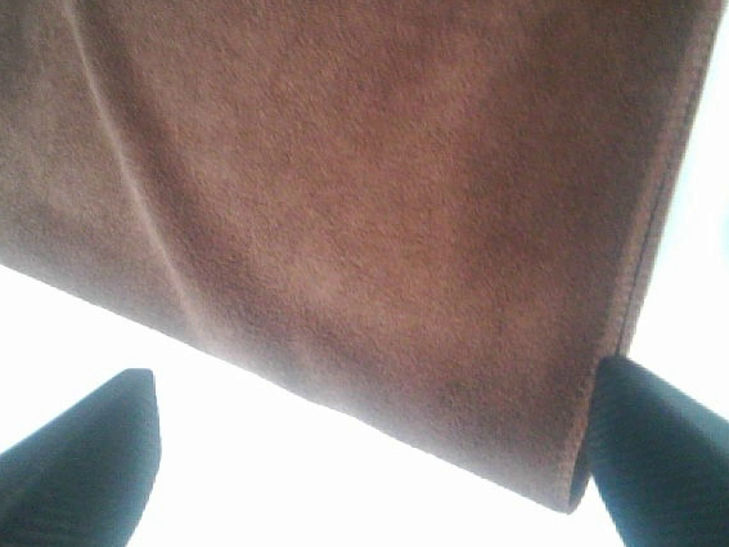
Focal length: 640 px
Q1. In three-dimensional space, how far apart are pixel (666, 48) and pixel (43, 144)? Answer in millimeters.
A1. ~239mm

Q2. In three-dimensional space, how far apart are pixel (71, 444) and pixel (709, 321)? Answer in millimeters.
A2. ~162mm

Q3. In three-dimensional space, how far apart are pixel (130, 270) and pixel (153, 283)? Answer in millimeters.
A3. ~13mm

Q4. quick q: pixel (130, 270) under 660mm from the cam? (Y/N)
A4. Y

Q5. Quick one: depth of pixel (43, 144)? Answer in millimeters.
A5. ~272mm

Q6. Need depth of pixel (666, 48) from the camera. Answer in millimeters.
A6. ~163mm

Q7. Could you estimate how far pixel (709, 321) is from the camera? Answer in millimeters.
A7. ~180mm

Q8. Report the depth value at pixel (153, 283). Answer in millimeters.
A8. ~264mm

